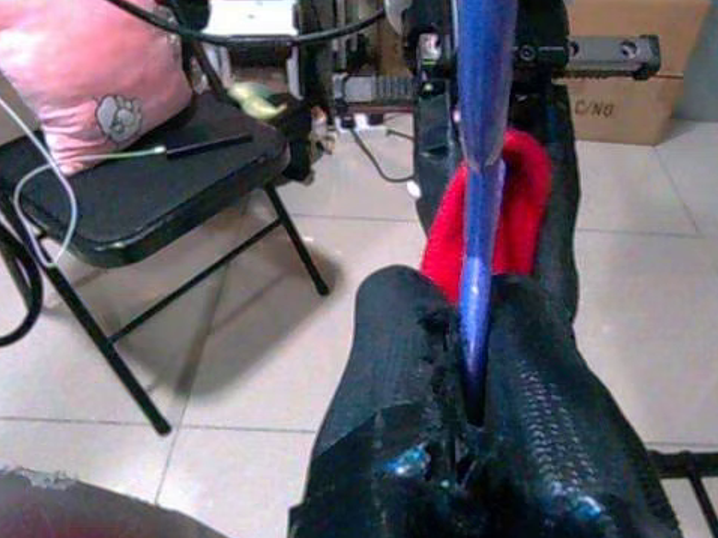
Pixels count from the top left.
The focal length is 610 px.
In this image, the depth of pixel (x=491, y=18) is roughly 6 cm.
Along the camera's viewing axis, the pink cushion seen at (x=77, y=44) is 86 cm out.
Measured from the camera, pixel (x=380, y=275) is 9 cm away.
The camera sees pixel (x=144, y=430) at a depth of 108 cm.
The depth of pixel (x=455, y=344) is 7 cm.
